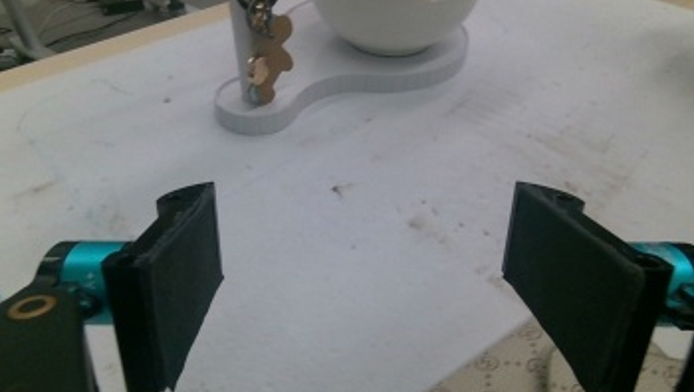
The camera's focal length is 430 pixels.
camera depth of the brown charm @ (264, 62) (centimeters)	27.6
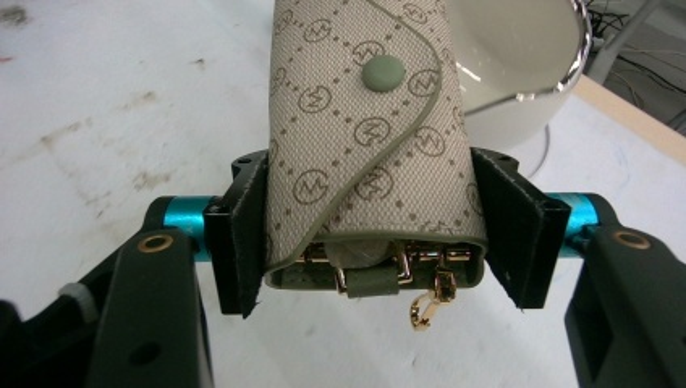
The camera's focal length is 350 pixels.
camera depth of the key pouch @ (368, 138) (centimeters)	9.2
